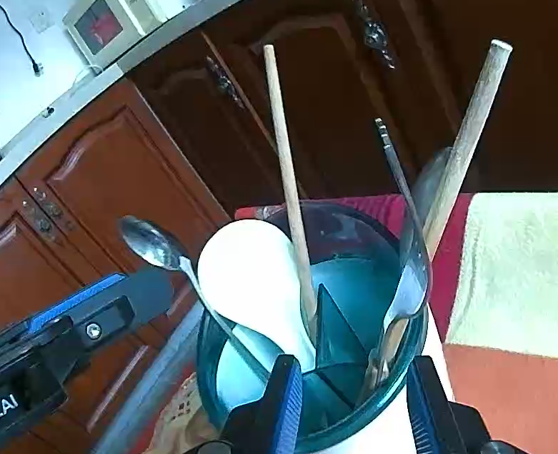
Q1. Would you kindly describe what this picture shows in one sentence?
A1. A gripper reaches toward a teal container holding spoons and wooden-handled utensils, with brown wooden cabinets behind it.

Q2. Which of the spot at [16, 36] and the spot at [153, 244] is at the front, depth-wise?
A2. The spot at [153, 244]

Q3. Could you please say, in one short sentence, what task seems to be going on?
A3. A robotic gripper seems to be picking up or putting away a utensil at a holder.

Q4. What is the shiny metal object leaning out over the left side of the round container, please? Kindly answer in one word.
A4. Spoon

